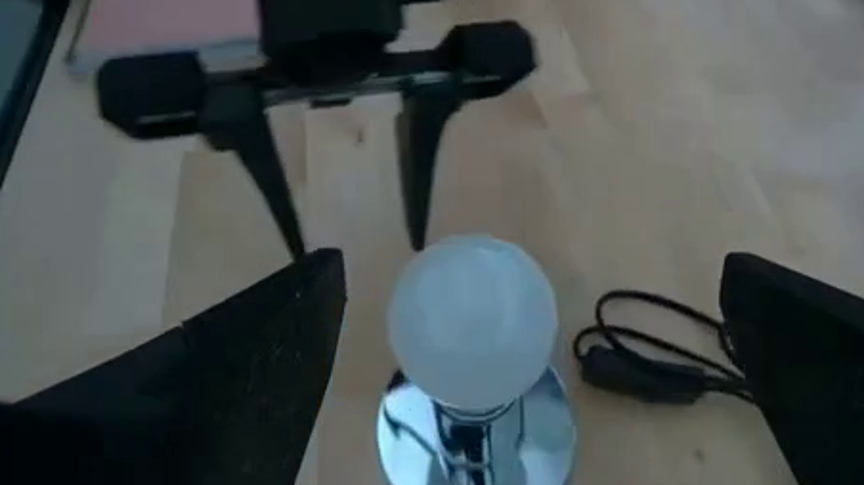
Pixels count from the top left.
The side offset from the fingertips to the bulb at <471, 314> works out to 11mm to the left.
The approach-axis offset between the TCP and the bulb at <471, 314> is 74mm.
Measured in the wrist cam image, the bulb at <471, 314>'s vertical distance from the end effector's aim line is 61mm down.
